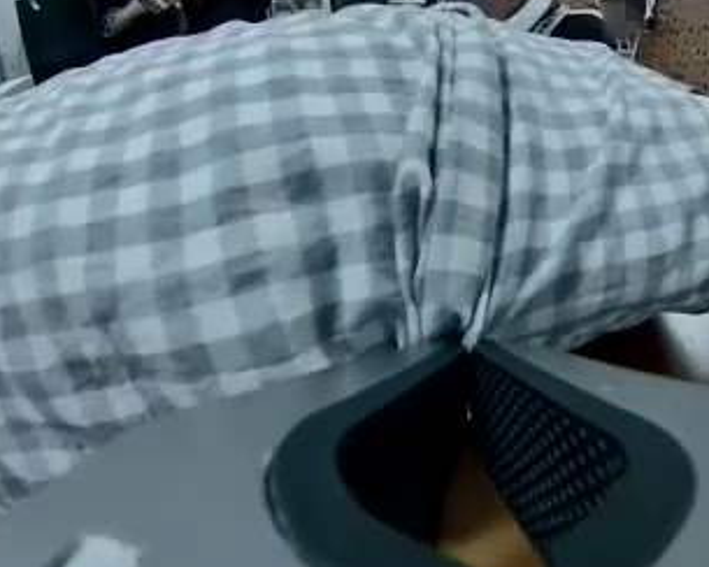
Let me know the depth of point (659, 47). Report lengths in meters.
About 1.916 m
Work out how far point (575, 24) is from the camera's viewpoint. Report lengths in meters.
About 0.998 m
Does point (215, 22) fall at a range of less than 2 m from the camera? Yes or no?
Yes
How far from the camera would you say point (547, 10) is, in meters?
About 1.009 m
